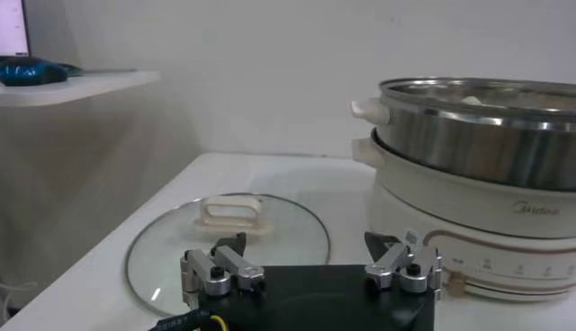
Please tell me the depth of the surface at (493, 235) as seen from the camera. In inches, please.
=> 11.9
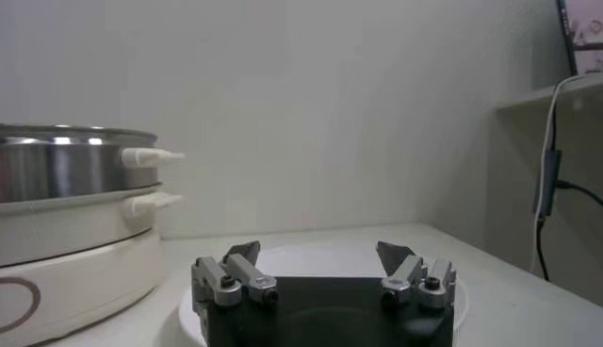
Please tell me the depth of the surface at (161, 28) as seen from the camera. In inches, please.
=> 27.5
